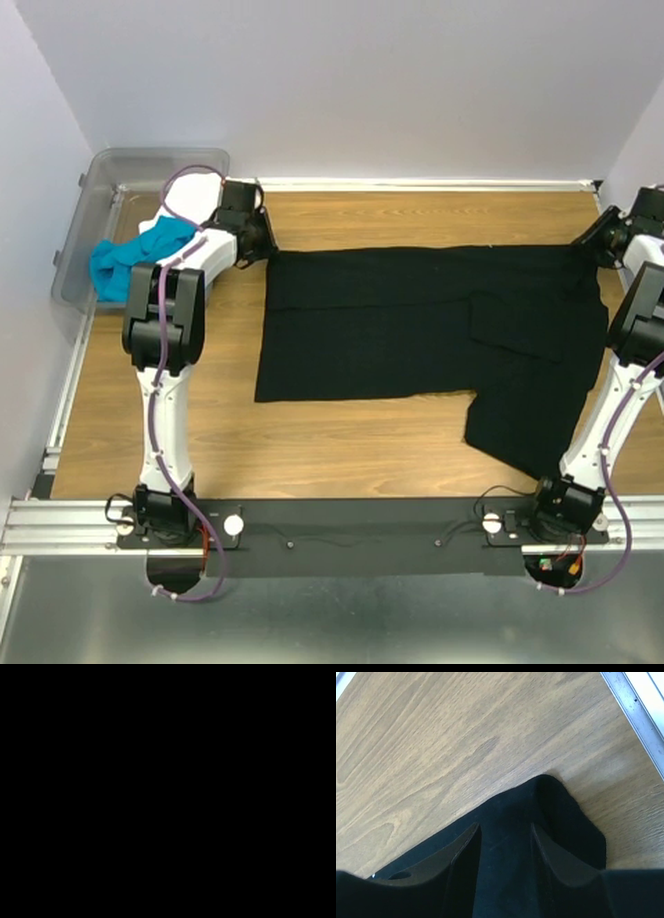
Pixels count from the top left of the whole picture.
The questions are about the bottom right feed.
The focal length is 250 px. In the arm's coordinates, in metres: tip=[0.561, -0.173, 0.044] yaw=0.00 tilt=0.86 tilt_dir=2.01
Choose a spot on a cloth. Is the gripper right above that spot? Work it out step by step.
Cloth: pixel (569, 820)
Spot straight below the gripper: (515, 823)
Offset right in the picture ~ 0.035 m
Offset up in the picture ~ 0.005 m
Picture right, in the arm's axes = (cos(yaw), sin(yaw)) = (cos(0.00), sin(0.00)) = (1.000, 0.000)
Picture up, in the arm's axes = (-sin(yaw), cos(yaw)) = (0.000, 1.000)
Move = offset right * picture right + offset up * picture up = 0.035 * (1.000, 0.000) + 0.005 * (0.000, 1.000) = (0.035, 0.005) m
Target = tip + move = (0.561, -0.173) + (0.035, 0.005) = (0.596, -0.168) m
Length of the move = sqrt(0.035**2 + 0.005**2) = 0.035 m
Lined up (within 0.02 m)? 0.035 >= 0.02, so no
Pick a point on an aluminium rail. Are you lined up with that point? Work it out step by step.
Aluminium rail: pixel (650, 726)
Spot straight below the gripper: (515, 823)
Offset right in the picture ~ 0.076 m
Offset up in the picture ~ 0.060 m
Picture right, in the arm's axes = (cos(yaw), sin(yaw)) = (cos(0.00), sin(0.00)) = (1.000, 0.000)
Picture up, in the arm's axes = (-sin(yaw), cos(yaw)) = (0.000, 1.000)
Move = offset right * picture right + offset up * picture up = 0.076 * (1.000, 0.000) + 0.060 * (0.000, 1.000) = (0.076, 0.060) m
Target = tip + move = (0.561, -0.173) + (0.076, 0.060) = (0.637, -0.113) m
Length of the move = sqrt(0.076**2 + 0.060**2) = 0.097 m
Lined up (within 0.02 m)? 0.097 >= 0.02, so no
